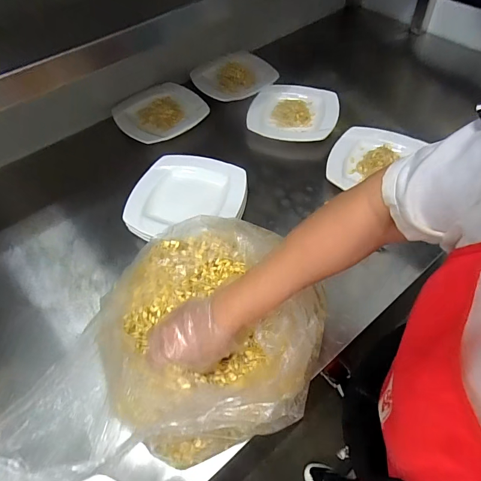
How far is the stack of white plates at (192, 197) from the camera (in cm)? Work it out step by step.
Edges: (124, 207), (247, 176)
Real span: about 24.1 cm
Span in pixels = sqrt((247 - 124)^2 + (207 - 176)^2) = 127 px
Focal length: about 350 px
Depth = focal length * real span / span in pixels = 350 * 24.1 / 127 = 66.4 cm
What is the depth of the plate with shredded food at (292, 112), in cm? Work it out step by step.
Edges: (248, 108), (338, 118)
Real span: about 20.1 cm
Span in pixels = sqrt((338 - 248)^2 + (118 - 108)^2) = 91 px
Depth = focal length * real span / span in pixels = 350 * 20.1 / 91 = 77.3 cm
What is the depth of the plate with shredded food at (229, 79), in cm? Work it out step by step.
Edges: (200, 91), (267, 62)
Real span: about 17.8 cm
Span in pixels = sqrt((267 - 200)^2 + (91 - 62)^2) = 73 px
Depth = focal length * real span / span in pixels = 350 * 17.8 / 73 = 85.3 cm
